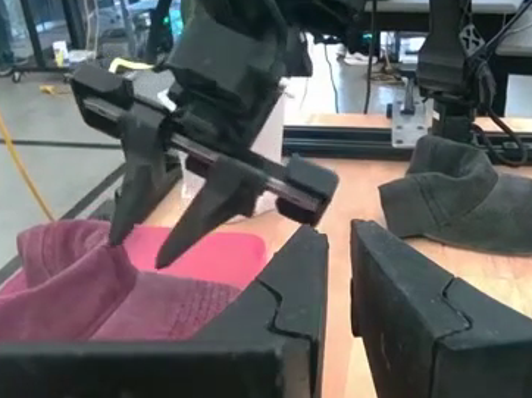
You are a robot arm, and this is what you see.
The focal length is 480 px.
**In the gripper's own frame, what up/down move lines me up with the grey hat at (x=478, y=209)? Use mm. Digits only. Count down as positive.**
168

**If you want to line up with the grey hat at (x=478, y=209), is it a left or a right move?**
right

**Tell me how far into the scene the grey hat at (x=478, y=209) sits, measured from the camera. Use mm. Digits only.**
487

